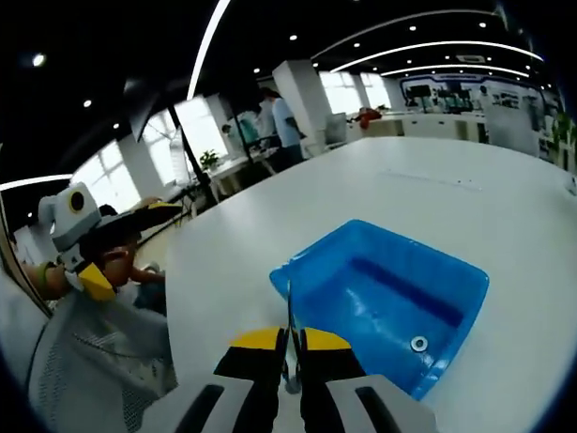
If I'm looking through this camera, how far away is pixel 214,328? Pixel 214,328 sits about 8.1 in away.
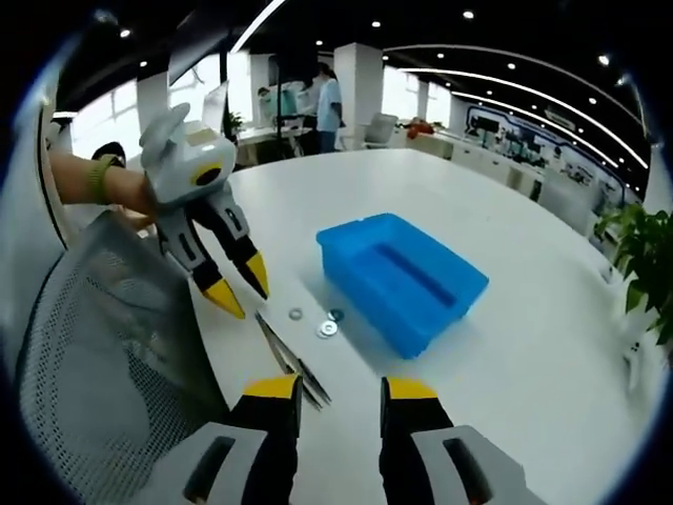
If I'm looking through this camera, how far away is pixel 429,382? Pixel 429,382 sits about 6.8 in away.
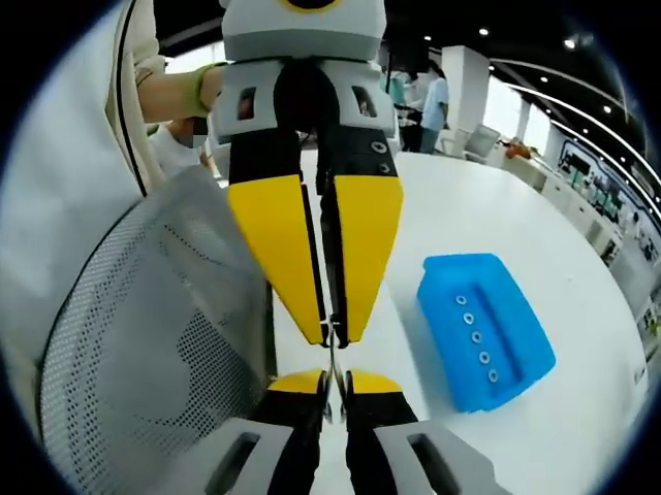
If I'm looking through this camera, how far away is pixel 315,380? Pixel 315,380 sits about 3.4 in away.
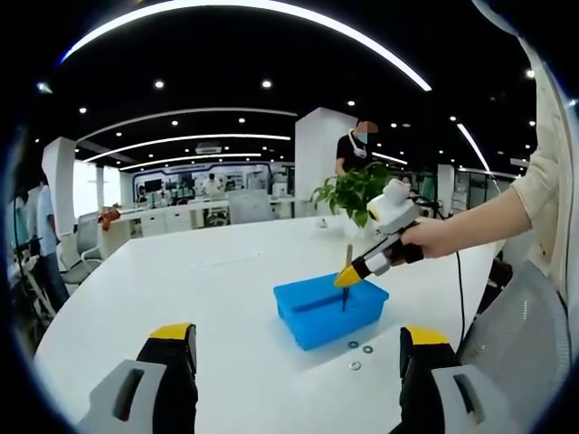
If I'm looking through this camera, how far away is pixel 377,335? Pixel 377,335 sits about 10.2 in away.
